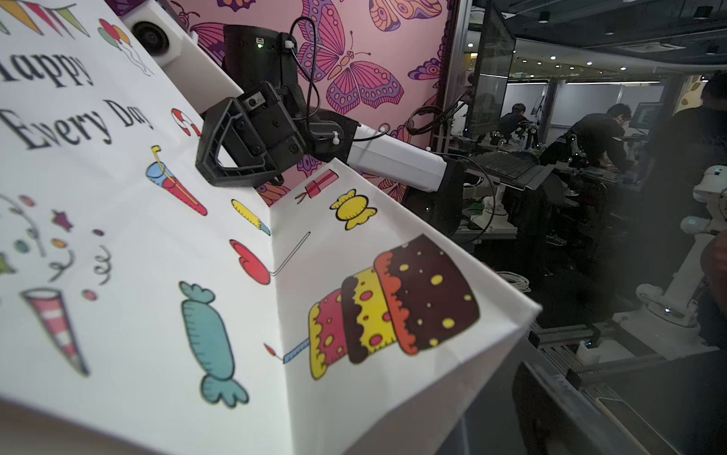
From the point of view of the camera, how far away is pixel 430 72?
69.6 cm

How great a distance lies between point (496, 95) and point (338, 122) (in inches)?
18.87

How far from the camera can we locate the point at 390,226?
0.150m

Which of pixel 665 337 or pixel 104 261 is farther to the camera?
pixel 665 337

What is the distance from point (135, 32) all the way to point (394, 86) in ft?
1.873

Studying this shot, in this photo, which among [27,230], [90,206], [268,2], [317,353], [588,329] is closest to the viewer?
[27,230]

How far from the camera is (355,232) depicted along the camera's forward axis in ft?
0.529

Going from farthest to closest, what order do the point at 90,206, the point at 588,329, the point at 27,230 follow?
the point at 588,329 > the point at 90,206 > the point at 27,230

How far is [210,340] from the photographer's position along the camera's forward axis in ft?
0.333

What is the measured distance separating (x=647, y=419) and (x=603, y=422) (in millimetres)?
762

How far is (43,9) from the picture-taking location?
0.408 ft

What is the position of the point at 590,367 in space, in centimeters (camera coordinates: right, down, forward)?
(49.8, 28.4, 68.0)

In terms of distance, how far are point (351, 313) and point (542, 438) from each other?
70mm

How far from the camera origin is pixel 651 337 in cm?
73.3

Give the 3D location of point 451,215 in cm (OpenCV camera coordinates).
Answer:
(14.3, -2.0, 49.6)

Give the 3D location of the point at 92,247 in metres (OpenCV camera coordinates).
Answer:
(-0.072, 0.005, 0.083)

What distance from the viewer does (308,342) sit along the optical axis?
12.4cm

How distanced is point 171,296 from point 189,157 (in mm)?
105

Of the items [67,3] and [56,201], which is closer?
[56,201]

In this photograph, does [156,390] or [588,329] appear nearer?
[156,390]

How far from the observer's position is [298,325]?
0.441 ft

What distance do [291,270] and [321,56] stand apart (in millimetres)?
599

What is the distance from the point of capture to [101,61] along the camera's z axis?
0.469ft
